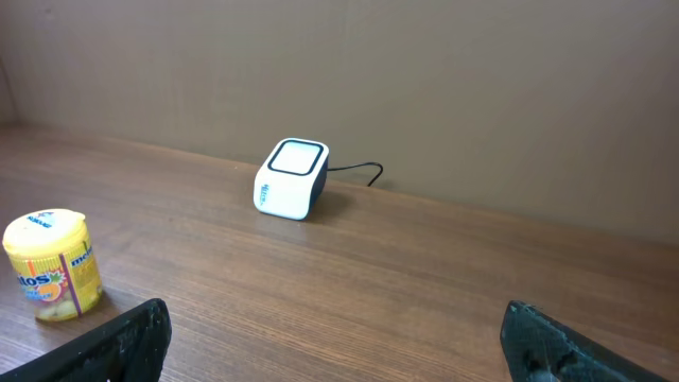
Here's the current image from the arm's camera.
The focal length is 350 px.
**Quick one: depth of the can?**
290 millimeters

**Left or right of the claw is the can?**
Left

